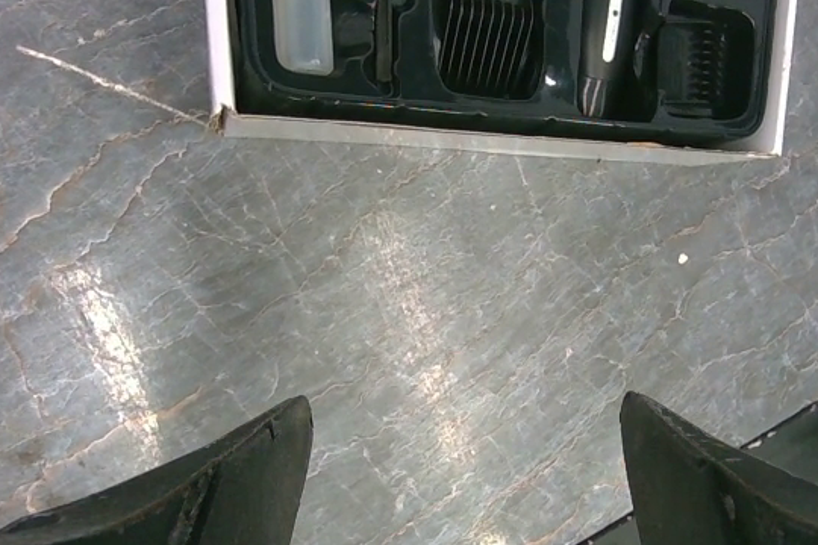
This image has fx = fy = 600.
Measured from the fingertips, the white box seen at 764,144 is 25 centimeters away.
